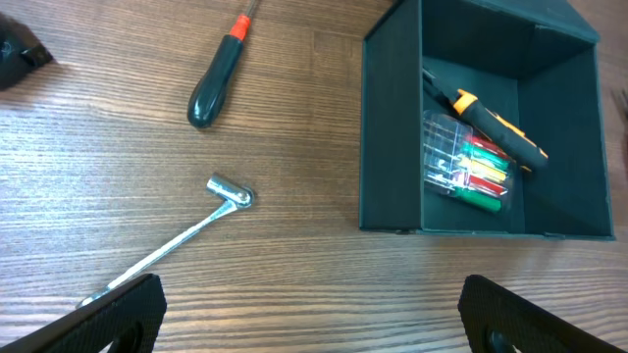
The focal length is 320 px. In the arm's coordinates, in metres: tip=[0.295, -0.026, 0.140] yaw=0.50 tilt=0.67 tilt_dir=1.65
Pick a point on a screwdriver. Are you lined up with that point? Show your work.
Screwdriver: at (208, 97)
Where the gripper would land if lowered straight down: (250, 249)
Error right in the picture ~ -0.036 m
Error up in the picture ~ 0.109 m
Picture right, in the arm's axes = (cos(yaw), sin(yaw)) = (cos(0.50), sin(0.50)) = (0.878, 0.479)
Picture up, in the arm's axes = (-sin(yaw), cos(yaw)) = (-0.479, 0.878)
Move = error right * picture right + error up * picture up = -0.036 * (0.878, 0.479) + 0.109 * (-0.479, 0.878) = (-0.084, 0.078) m
Target = tip + move = (0.295, -0.026) + (-0.084, 0.078) = (0.211, 0.052) m
Length of the move = sqrt((-0.084)**2 + 0.078**2) = 0.115 m
Lined up (within 0.02 m)? 0.115 >= 0.02, so no
